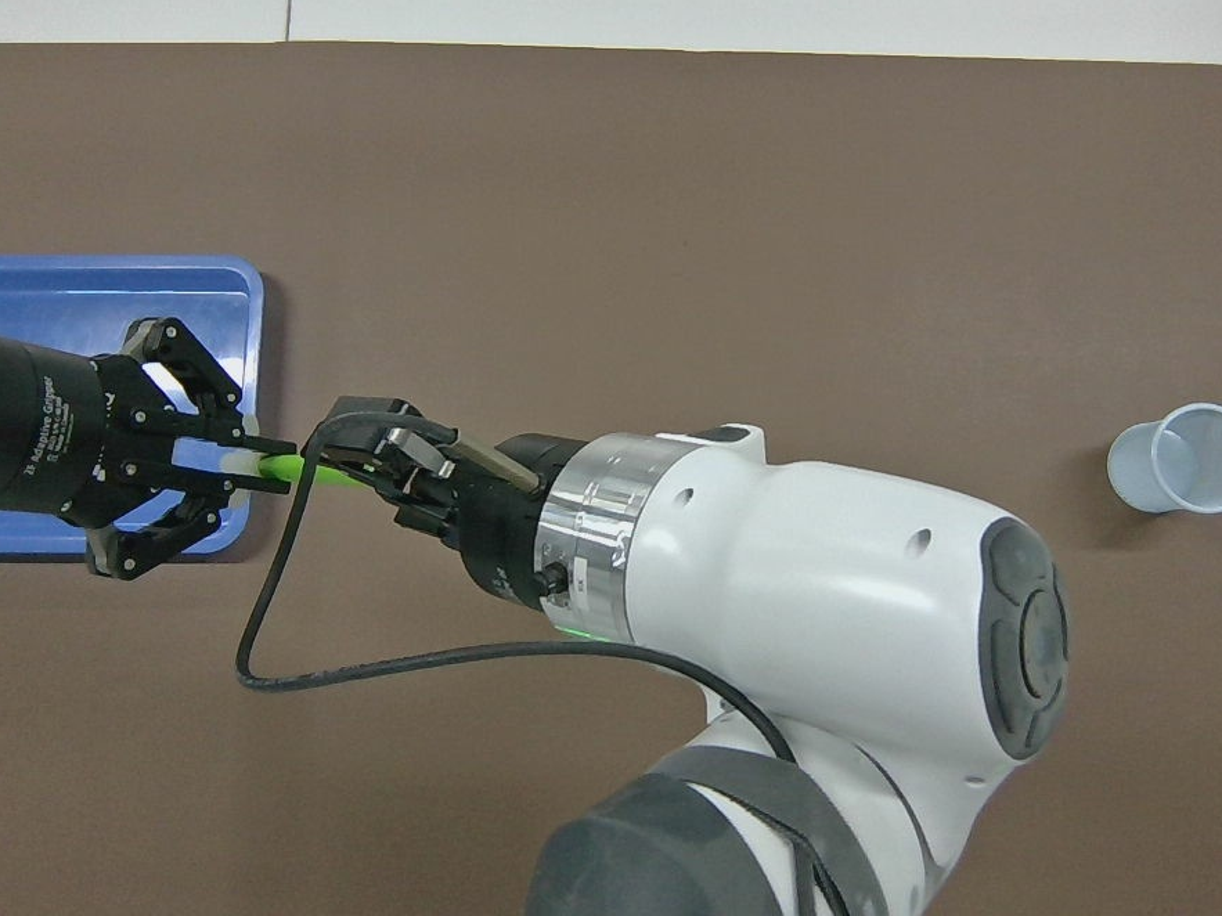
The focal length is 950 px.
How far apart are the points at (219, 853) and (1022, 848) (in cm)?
69.5
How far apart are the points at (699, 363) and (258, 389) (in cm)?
40.7
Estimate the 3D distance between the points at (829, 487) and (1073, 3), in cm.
83.9
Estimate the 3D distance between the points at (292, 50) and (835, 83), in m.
0.531
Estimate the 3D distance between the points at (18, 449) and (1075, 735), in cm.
82.1
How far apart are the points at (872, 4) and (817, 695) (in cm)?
82.7
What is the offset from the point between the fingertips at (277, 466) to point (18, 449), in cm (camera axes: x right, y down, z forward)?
-3.9, -1.6, -16.2
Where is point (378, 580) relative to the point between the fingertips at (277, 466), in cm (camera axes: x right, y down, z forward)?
-3.6, 11.8, 29.7
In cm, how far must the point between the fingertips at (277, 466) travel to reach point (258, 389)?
35.0
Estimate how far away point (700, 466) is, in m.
0.346
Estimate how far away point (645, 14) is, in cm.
93.6
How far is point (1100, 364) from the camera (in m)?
0.892
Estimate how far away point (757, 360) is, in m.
0.892
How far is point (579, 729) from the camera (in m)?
0.843
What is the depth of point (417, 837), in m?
0.823
